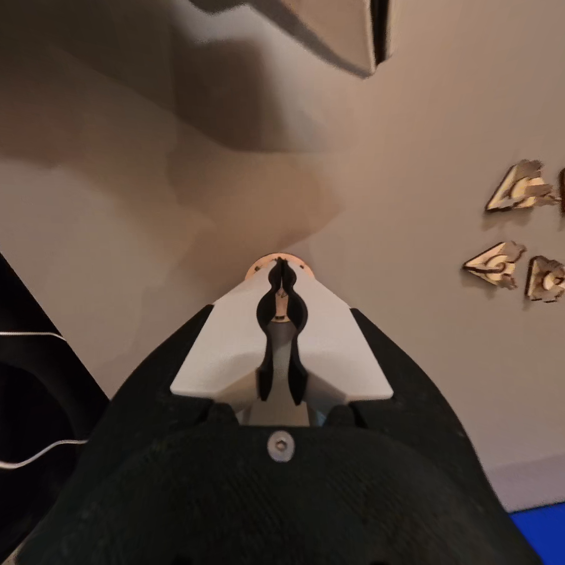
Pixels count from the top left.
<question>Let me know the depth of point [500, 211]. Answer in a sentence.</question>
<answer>The estimated depth of point [500, 211] from the camera is 14.6 cm.</answer>
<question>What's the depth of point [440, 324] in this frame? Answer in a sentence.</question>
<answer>The camera's distance to point [440, 324] comes out to 18.2 cm.</answer>
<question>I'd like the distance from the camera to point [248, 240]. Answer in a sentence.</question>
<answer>In this image, the depth of point [248, 240] is roughly 16.6 cm.</answer>
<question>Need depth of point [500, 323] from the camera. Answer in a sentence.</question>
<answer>The depth of point [500, 323] is 18.0 cm.</answer>
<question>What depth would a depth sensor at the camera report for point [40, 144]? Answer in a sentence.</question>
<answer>From the lens, point [40, 144] is about 15.0 cm away.</answer>
